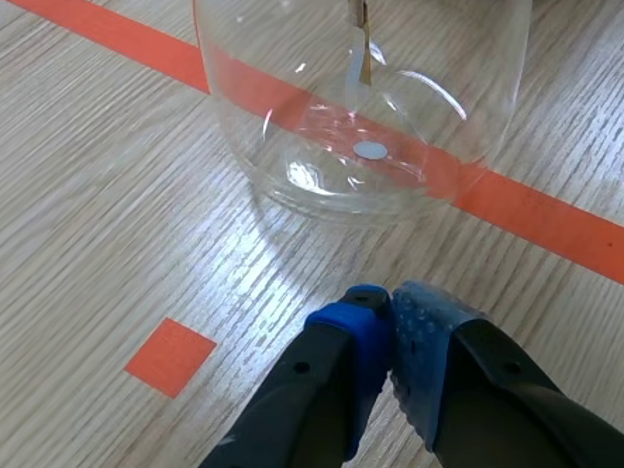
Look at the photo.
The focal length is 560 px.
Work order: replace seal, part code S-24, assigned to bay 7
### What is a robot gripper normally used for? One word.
Grasping

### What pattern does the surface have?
Wood grain

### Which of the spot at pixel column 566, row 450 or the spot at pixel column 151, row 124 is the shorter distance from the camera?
The spot at pixel column 566, row 450

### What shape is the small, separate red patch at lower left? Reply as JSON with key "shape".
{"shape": "square"}

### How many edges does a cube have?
Twelve edges

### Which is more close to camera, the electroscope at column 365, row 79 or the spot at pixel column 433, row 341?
The spot at pixel column 433, row 341

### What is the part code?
The part code is S-24.

